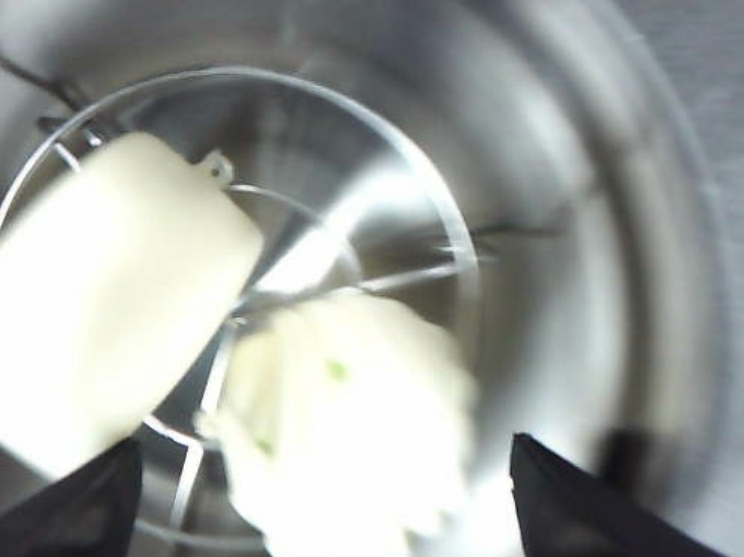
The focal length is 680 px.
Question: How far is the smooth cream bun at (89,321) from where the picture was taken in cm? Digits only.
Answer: 12.2

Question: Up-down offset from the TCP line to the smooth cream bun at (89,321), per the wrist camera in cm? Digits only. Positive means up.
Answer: 2.4

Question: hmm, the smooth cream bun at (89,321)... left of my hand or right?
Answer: left

